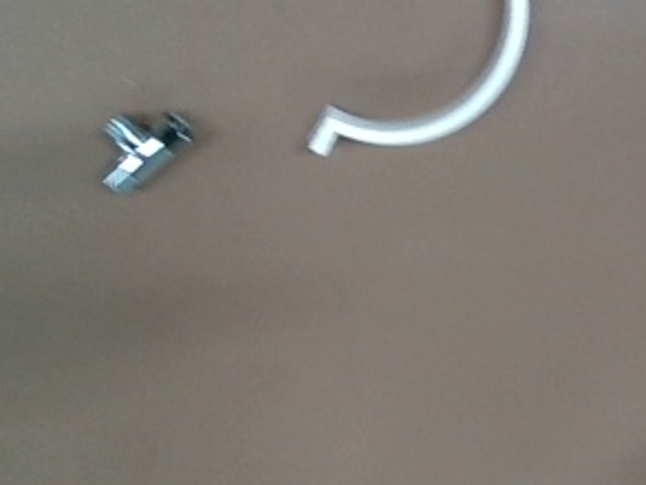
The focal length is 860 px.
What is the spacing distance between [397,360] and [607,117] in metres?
0.217

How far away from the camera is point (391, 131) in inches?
20.90

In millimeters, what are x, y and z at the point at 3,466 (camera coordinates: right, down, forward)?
(-215, 152, 622)

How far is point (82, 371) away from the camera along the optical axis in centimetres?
59.8

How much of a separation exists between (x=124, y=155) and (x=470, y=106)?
0.697 feet

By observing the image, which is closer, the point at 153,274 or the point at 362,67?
the point at 362,67

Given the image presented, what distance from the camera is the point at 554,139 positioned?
0.541 m

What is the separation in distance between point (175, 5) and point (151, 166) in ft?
0.320

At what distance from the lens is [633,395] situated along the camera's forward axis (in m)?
0.603

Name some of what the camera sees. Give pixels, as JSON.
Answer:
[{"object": "white half-ring", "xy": [517, 9]}]

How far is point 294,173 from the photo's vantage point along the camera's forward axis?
0.551 m

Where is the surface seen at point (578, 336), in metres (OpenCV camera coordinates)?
(0.181, 0.066, 0.587)

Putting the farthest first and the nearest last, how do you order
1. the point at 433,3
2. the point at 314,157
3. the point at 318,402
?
the point at 318,402 > the point at 314,157 > the point at 433,3

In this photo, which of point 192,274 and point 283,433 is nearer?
point 192,274

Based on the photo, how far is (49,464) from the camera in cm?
62.2

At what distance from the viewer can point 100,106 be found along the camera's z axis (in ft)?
1.767

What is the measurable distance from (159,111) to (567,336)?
311 millimetres

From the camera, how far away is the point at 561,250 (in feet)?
1.857
